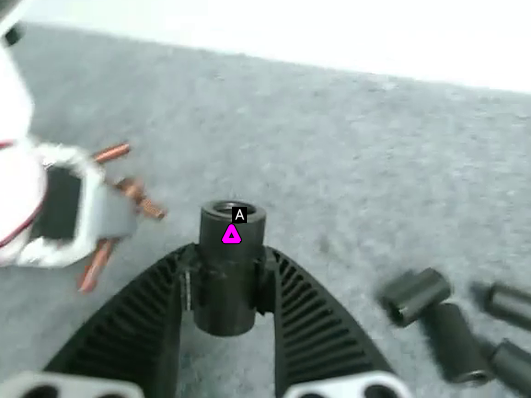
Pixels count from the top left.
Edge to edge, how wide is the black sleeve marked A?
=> ~1.7 centimetres.
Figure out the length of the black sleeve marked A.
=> ~4.0 centimetres.
